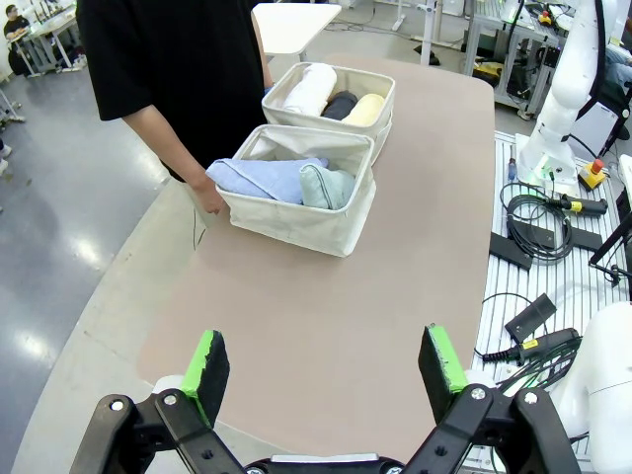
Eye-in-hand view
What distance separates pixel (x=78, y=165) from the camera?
Roughly 93.3 in
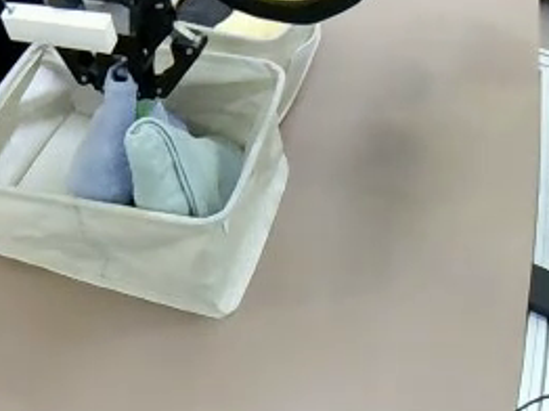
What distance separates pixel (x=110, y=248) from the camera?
Roughly 26.3 in
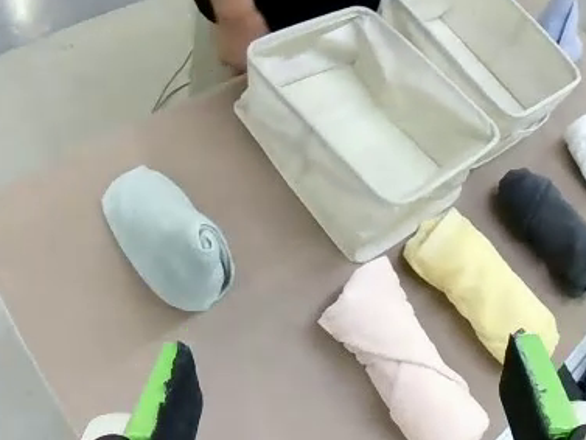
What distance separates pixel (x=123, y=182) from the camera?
Roughly 24.9 in
